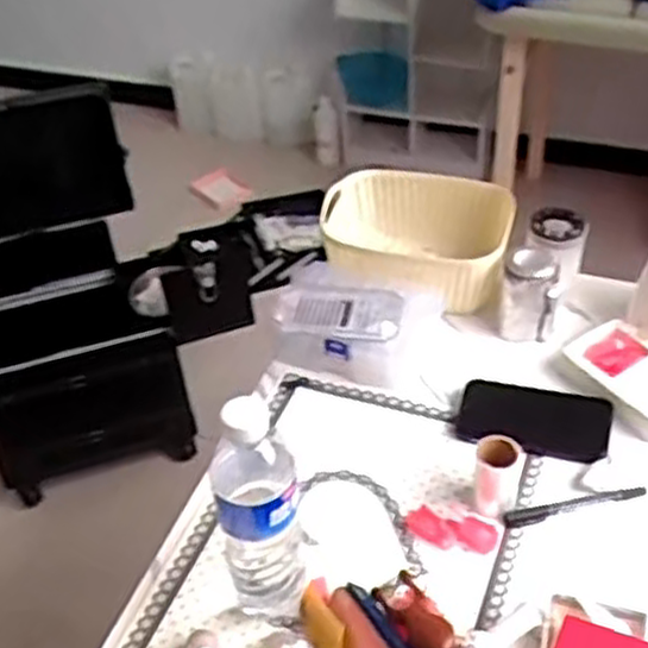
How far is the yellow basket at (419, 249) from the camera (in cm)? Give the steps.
Endpoints: (321, 210), (504, 256)
True size ≈ 22.2 cm
Size in pixels = √((504 - 321)² + (256 - 210)²) = 189 px
Focal length ≈ 920 px
Depth = focal length × true size / size in pixels = 920 × 22.2 / 189 = 108.1 cm
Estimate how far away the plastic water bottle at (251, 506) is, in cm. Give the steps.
Endpoints: (238, 395), (283, 618)
True size ≈ 17.6 cm
Size in pixels = √((283 - 238)² + (618 - 395)²) = 227 px
Depth = focal length × true size / size in pixels = 920 × 17.6 / 227 = 71.3 cm
